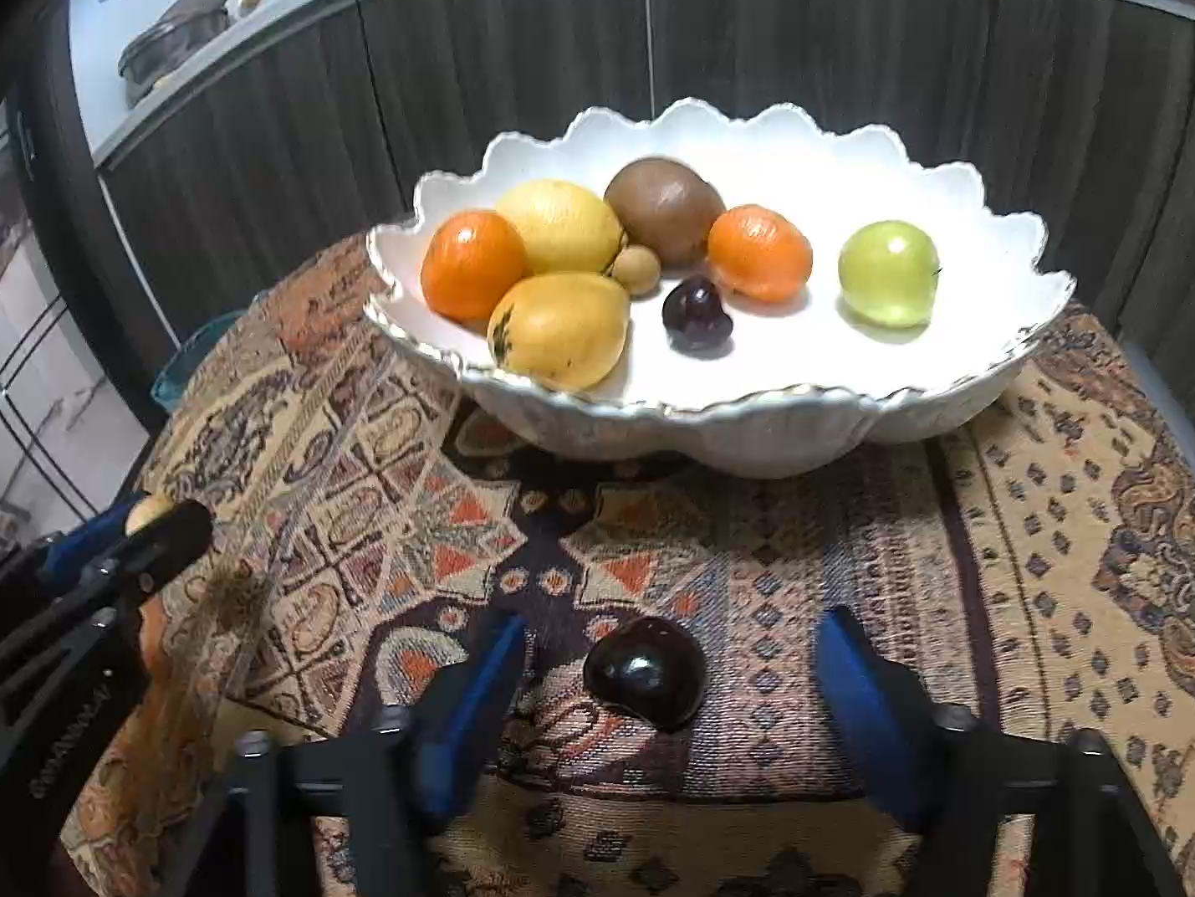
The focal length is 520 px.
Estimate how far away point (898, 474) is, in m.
0.170
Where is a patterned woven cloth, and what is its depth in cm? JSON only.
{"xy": [1041, 556], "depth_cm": 14.2}
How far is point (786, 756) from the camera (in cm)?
11.5
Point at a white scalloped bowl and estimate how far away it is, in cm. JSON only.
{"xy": [763, 424], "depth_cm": 10.4}
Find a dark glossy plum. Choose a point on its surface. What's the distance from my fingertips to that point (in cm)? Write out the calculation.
Where the fingertips would meet: at (674, 619), depth ≈ 12.9 cm
Dark glossy plum: at (646, 669), depth ≈ 11.2 cm
Forward = object depth - fingertip depth = 11.2 - 12.9 = -1.7 cm
Right of the fingertips ≈ -0.6 cm
Down from the fingertips ≈ 0.7 cm
Distance = √(forward² + right² + down²) = √((-1.7)² + (-0.6)² + 0.7²) = 1.9 cm
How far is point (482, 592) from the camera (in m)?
0.148
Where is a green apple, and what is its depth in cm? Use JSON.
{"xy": [888, 262], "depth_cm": 18.3}
